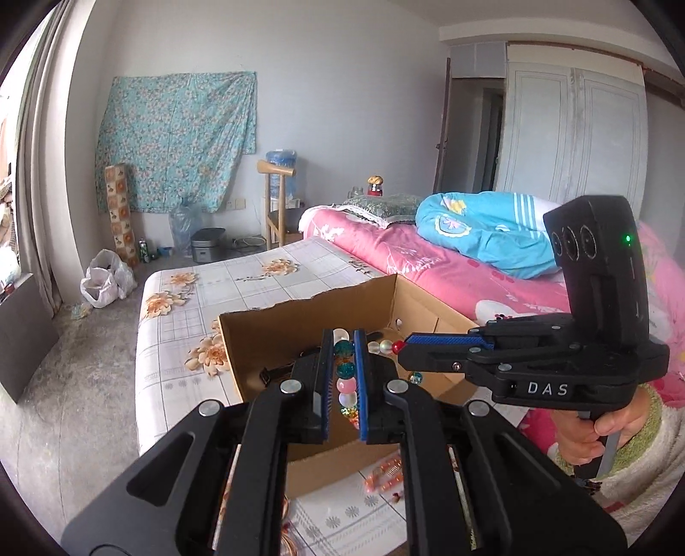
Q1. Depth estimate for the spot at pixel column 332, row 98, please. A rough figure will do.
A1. 200 centimeters from the camera.

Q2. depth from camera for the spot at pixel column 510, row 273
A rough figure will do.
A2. I'd say 70 centimeters.

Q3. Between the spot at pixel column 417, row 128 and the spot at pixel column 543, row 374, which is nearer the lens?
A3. The spot at pixel column 543, row 374 is closest.

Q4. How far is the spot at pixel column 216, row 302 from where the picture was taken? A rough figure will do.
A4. The camera is 53 centimeters from the spot at pixel column 216, row 302.

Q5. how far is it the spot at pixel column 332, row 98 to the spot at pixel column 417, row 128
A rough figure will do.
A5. About 113 centimeters, straight-line.

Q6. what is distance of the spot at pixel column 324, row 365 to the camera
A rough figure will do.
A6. Depth: 9 centimeters.

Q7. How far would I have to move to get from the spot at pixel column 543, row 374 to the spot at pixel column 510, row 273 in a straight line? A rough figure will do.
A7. Estimated: 76 centimeters.

